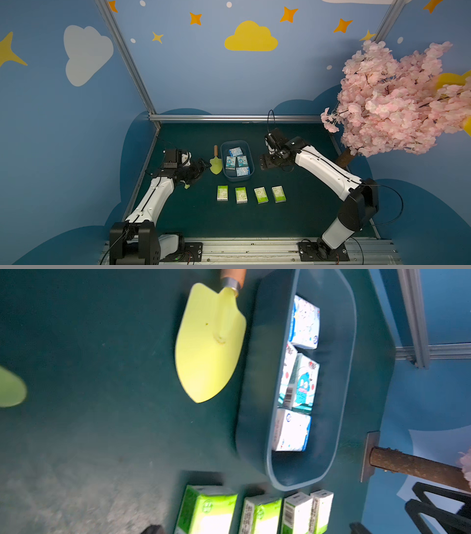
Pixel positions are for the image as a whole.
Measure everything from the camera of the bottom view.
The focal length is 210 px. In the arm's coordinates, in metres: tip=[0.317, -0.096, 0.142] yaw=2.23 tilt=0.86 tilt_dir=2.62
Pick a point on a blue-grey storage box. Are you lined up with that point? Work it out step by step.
Blue-grey storage box: pixel (253, 397)
Where the gripper would land if it went straight down: (145, 446)
Gap right in the image ≈ 0.099 m
Gap up in the image ≈ 0.031 m
Image right, in the arm's axes = (cos(yaw), sin(yaw)) = (cos(2.23), sin(2.23)) = (-0.612, 0.790)
Image up, in the arm's axes = (-sin(yaw), cos(yaw)) = (-0.790, -0.612)
Move = gap right × image right + gap up × image up = 0.099 × (-0.612, 0.790) + 0.031 × (-0.790, -0.612) = (-0.085, 0.059) m
Target = tip + move = (0.317, -0.096) + (-0.085, 0.059) = (0.232, -0.037) m
Length of the move = √((-0.085)² + 0.059²) = 0.103 m
Lined up (within 0.02 m)? 0.103 ≥ 0.02, so no
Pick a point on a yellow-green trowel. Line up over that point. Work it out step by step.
Yellow-green trowel: pixel (209, 340)
Where the gripper would land if it went straight down: (145, 446)
Gap right in the image ≈ 0.061 m
Gap up in the image ≈ 0.085 m
Image right, in the arm's axes = (cos(yaw), sin(yaw)) = (cos(2.23), sin(2.23)) = (-0.612, 0.790)
Image up, in the arm's axes = (-sin(yaw), cos(yaw)) = (-0.790, -0.612)
Move = gap right × image right + gap up × image up = 0.061 × (-0.612, 0.790) + 0.085 × (-0.790, -0.612) = (-0.104, -0.004) m
Target = tip + move = (0.317, -0.096) + (-0.104, -0.004) = (0.213, -0.100) m
Length of the move = √((-0.104)² + (-0.004)²) = 0.104 m
Lined up before the move (within 0.02 m)? 0.104 ≥ 0.02, so no
